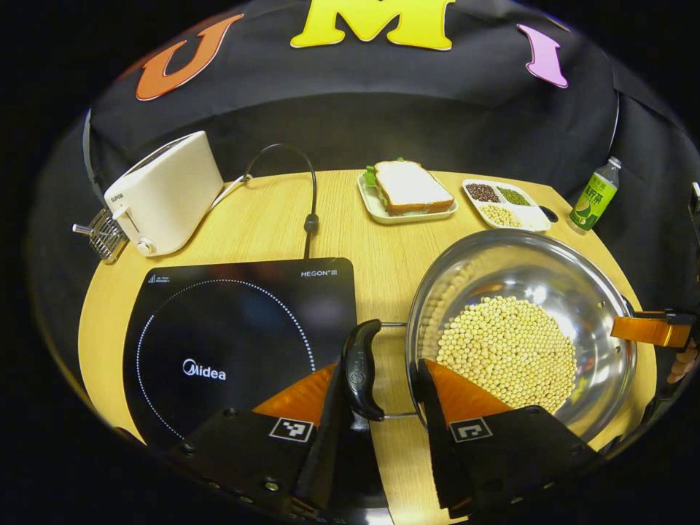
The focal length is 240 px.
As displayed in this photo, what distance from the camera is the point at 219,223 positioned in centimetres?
33.8

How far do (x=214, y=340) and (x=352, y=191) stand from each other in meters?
0.310

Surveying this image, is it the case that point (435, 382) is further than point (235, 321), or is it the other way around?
point (235, 321)

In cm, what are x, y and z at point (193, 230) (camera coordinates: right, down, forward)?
(-25.6, -5.7, 31.3)

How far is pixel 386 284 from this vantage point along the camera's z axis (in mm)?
241

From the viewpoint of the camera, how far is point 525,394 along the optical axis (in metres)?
0.136

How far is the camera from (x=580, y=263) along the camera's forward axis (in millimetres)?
164

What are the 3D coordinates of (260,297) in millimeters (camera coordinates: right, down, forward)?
(-76, 33, 184)

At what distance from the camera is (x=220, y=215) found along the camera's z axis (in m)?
0.354

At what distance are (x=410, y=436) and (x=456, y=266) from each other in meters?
0.173

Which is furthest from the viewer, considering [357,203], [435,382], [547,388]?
[357,203]

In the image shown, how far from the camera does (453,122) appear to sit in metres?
0.402

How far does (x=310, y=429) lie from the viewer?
0.067 metres

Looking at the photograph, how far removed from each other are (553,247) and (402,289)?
179mm

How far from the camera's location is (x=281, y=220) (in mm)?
328

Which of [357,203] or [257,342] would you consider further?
[357,203]

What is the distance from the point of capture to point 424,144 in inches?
18.00

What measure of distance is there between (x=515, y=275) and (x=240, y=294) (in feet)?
0.891

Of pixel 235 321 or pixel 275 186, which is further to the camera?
pixel 275 186

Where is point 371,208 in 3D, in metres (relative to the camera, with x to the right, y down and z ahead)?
(0.029, -0.087, 0.320)

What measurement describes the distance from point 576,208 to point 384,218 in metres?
0.386

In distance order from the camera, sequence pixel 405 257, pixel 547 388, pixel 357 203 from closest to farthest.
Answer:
pixel 547 388 → pixel 405 257 → pixel 357 203

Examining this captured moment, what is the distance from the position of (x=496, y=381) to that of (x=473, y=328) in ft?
0.209
